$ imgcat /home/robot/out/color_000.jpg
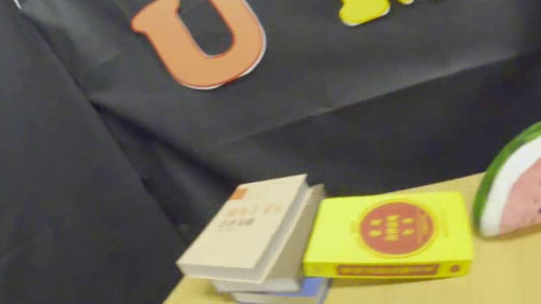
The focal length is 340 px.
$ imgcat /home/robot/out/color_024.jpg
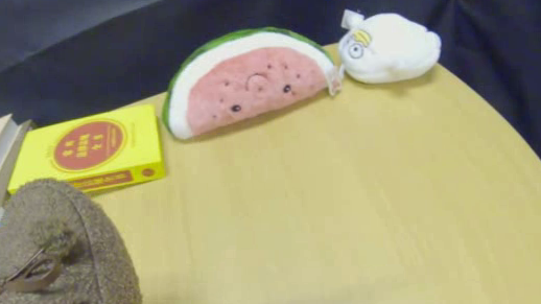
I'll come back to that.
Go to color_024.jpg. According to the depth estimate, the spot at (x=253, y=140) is 55.6 centimetres from the camera.
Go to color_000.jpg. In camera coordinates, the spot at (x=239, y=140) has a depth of 90.7 centimetres.
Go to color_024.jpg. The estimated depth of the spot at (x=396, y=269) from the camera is 35.1 centimetres.
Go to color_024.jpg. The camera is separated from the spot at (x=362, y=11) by 85.5 centimetres.
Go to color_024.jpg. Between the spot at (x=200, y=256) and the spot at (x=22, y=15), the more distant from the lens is the spot at (x=22, y=15).
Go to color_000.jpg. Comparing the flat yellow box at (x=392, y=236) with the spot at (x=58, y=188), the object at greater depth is the spot at (x=58, y=188).
